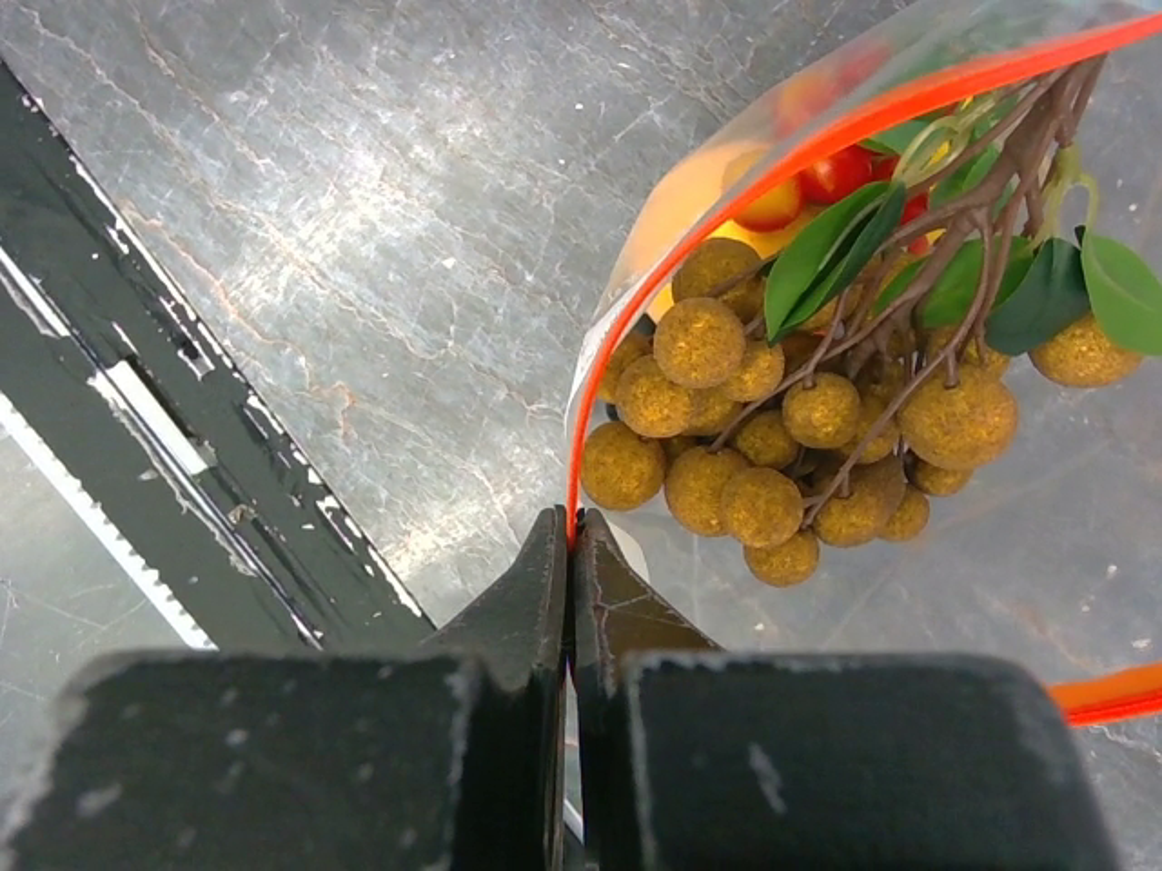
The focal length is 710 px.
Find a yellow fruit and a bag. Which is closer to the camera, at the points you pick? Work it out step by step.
Yellow fruit: pixel (759, 498), depth ≈ 17.7 cm
Bag: pixel (1035, 561), depth ≈ 37.2 cm
Compare the depths: 17.7 < 37.2
Closer: yellow fruit
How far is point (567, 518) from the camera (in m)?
0.138
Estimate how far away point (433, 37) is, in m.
0.328
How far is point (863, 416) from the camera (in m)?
0.180
